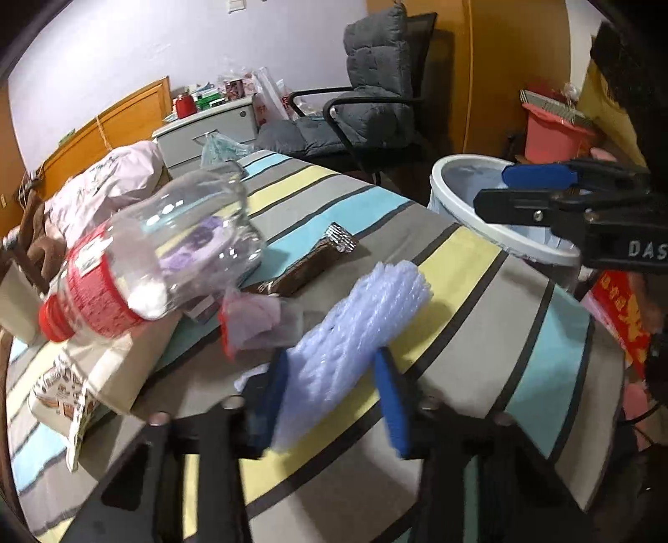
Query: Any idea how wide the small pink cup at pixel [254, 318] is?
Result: 3.0 cm
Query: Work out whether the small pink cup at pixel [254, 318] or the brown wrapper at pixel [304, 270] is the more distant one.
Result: the brown wrapper
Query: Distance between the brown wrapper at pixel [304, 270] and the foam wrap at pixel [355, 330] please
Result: 7.0 cm
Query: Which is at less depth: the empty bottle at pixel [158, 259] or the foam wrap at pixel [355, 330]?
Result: the empty bottle
